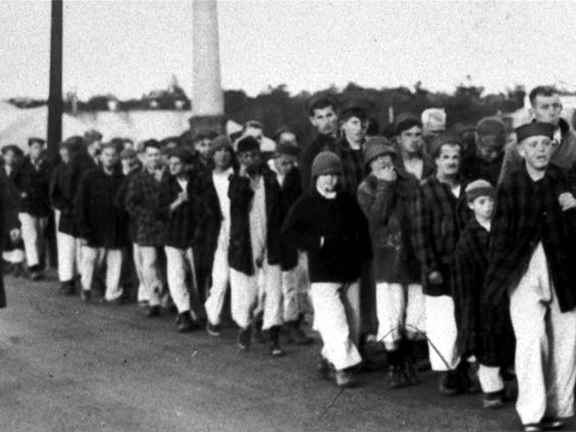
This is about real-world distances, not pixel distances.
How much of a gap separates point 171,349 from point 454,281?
3509 millimetres

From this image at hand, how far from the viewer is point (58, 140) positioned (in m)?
21.3

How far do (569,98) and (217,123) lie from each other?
588cm

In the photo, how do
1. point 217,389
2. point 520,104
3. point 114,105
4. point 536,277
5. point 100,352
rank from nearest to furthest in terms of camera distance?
1. point 536,277
2. point 217,389
3. point 100,352
4. point 520,104
5. point 114,105

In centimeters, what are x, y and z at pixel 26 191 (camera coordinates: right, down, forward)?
(-350, -32, 1858)

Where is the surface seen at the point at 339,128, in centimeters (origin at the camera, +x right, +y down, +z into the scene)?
(42, -71, 1130)

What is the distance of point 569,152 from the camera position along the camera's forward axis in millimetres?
8777

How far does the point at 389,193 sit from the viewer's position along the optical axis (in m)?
10.0

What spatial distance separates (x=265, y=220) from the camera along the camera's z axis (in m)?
12.2

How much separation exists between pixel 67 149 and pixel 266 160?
4892 mm

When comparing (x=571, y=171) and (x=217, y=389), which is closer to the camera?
(x=571, y=171)

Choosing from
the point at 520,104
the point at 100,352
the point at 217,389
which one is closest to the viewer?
the point at 217,389

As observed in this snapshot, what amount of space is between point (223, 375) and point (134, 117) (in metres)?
29.7

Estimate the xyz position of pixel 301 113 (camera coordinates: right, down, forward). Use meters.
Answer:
(0.22, -1.70, 22.84)

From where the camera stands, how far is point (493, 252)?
838 centimetres

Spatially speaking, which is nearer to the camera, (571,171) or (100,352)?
(571,171)

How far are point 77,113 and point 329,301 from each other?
104 feet

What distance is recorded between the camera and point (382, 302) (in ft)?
33.5

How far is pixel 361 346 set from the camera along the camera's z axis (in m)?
10.9

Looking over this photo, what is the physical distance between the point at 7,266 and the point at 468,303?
464 inches

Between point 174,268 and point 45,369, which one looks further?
point 174,268

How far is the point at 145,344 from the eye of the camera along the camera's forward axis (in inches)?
489

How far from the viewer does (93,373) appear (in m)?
10.9
